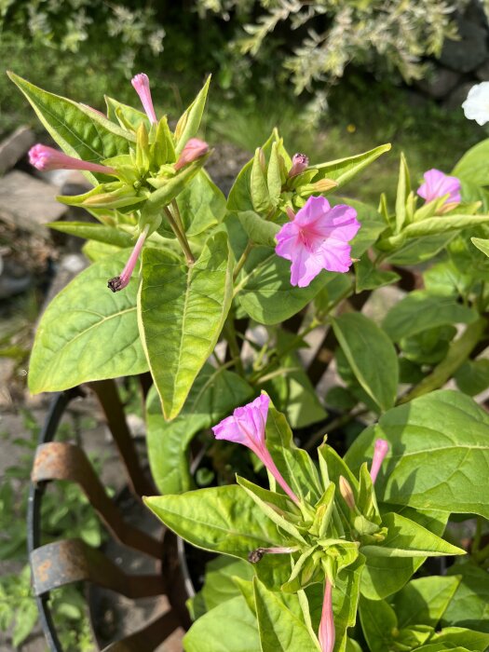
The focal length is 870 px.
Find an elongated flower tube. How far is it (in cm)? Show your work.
Position in the image: (252, 435)
Edge pixels: (236, 408), (297, 503)
Size in the image = sqrt((297 - 236)^2 + (503 - 408)^2) = 113 px
True size: about 4.4 cm
Depth = focal length * true size / size in the image = 870 * 4.4 / 113 = 33.9 cm
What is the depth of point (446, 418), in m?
0.368
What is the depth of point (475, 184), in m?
0.433
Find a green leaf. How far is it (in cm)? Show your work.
Position in the image: (183, 316)
Edge pixels: (165, 416), (213, 236)
Size in the image = sqrt((213 - 165)^2 + (416 - 236)^2) = 186 px
True size: about 7.2 cm
Depth = focal length * true size / size in the image = 870 * 7.2 / 186 = 33.7 cm
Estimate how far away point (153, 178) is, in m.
0.325
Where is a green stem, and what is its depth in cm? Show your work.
Position in the image: (449, 361)
Edge pixels: (400, 404), (485, 320)
Size in the image = sqrt((485 - 400)^2 + (404 - 320)^2) = 120 px
True size: about 6.5 cm
Depth = focal length * true size / size in the image = 870 * 6.5 / 120 = 47.1 cm
